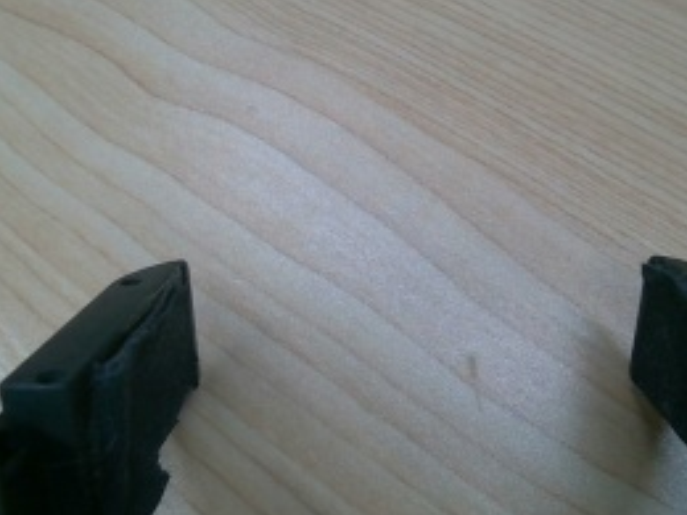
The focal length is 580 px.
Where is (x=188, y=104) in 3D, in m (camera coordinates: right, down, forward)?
(-0.036, -0.036, 0.135)

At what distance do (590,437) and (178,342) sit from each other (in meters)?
0.07

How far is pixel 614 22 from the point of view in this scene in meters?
0.14

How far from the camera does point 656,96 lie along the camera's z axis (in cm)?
13.3

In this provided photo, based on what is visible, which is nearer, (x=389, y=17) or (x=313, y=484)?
(x=313, y=484)

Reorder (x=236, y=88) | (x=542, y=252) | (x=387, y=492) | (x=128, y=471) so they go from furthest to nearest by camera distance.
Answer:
(x=236, y=88), (x=542, y=252), (x=387, y=492), (x=128, y=471)

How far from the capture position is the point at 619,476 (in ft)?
0.31

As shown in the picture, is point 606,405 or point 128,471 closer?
point 128,471

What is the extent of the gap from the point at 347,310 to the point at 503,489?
0.04m

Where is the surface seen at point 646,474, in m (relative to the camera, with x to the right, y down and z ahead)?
(0.051, 0.036, 0.094)

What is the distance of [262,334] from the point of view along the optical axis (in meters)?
0.11

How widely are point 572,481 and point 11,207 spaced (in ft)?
0.40

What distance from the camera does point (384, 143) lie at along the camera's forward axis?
0.13m

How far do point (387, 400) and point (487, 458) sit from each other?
19 mm

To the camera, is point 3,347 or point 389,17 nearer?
point 3,347

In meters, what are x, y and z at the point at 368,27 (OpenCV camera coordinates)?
(0.007, -0.059, 0.146)

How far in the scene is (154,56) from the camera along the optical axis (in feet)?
0.47

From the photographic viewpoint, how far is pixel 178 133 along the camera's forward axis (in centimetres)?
13.1

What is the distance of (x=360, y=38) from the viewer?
14.4 centimetres

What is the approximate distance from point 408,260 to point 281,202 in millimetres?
30

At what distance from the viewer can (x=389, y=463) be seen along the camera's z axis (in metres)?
0.10

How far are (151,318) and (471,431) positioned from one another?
0.188 ft

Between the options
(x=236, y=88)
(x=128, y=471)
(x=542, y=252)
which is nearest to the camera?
(x=128, y=471)
